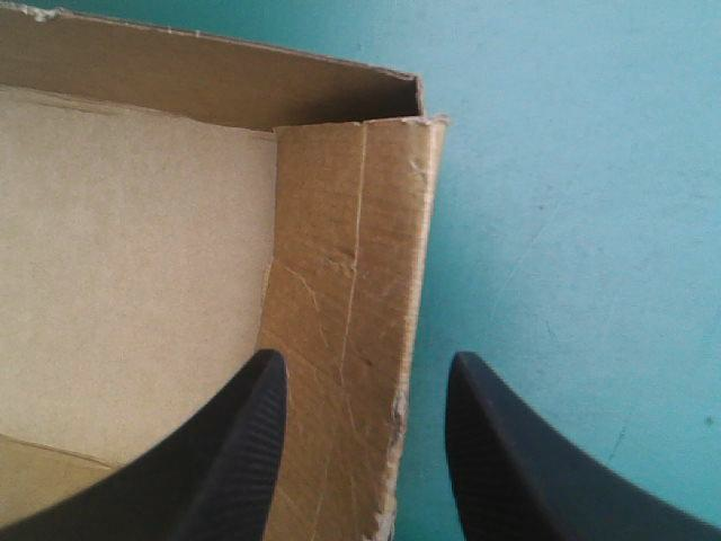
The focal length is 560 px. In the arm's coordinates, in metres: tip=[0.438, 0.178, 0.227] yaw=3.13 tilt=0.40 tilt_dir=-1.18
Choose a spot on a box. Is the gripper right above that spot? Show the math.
Box: at (216, 200)
Where the gripper would land: (408, 315)
Gap right in the image ≈ -0.090 m
Gap up in the image ≈ 0.052 m
Image right, in the arm's axes = (cos(yaw), sin(yaw)) = (cos(3.13), sin(3.13)) = (-1.000, 0.012)
Image up, in the arm's axes = (-sin(yaw), cos(yaw)) = (-0.012, -1.000)
Move = gap right * image right + gap up * image up = -0.090 * (-1.000, 0.012) + 0.052 * (-0.012, -1.000) = (0.089, -0.053) m
New position = tip + move = (0.438, 0.178) + (0.089, -0.053) = (0.527, 0.125) m
Distance to move = sqrt(0.089^2 + (-0.053)^2) = 0.104 m
Lined up (within 0.02 m)? 0.104 >= 0.02, so no
